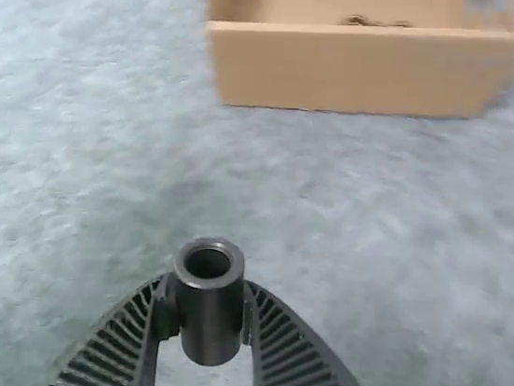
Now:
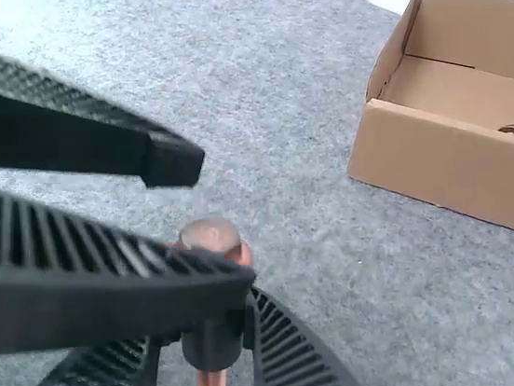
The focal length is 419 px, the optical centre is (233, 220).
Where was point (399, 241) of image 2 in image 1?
[279, 151]
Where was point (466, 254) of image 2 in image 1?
[337, 147]
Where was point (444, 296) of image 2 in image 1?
[325, 189]
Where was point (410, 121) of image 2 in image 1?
[255, 36]
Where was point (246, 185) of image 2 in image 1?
[125, 138]
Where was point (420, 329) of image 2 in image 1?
[310, 224]
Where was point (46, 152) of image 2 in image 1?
moved
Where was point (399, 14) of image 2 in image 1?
out of view
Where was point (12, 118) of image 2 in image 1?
moved
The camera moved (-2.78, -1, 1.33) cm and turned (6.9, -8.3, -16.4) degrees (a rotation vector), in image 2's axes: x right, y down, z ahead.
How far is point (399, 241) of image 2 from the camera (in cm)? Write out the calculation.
Same point in image 1: (279, 151)
Lens distortion: small
Without the rotation = (279, 151) rotated by (-6.9, 8.3, 16.4) degrees = (351, 225)
Disparity in x = 351 - 399 = -48 px
Pixels from centre = 351 - 233 = 118 px
Depth = (focal length * move right - pixels from centre * move ahead) / disparity = (419 * (-2.78) - 118 * 1.33) / (-48) = (-1164.82 - 156.94) / (-48) = -1321.76 / (-48) = 27.5 cm
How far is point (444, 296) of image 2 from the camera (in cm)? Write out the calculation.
Same point in image 1: (325, 189)
Lens distortion: small
Without the rotation = (325, 189) rotated by (-6.9, 8.3, 16.4) degrees = (389, 276)
Disparity in x = 389 - 444 = -55 px
Pixels from centre = 389 - 233 = 156 px
Depth = (focal length * move right - pixels from centre * move ahead) / disparity = (419 * (-2.78) - 156 * 1.33) / (-55) = (-1164.82 - 207.48) / (-55) = -1372.3 / (-55) = 25.0 cm
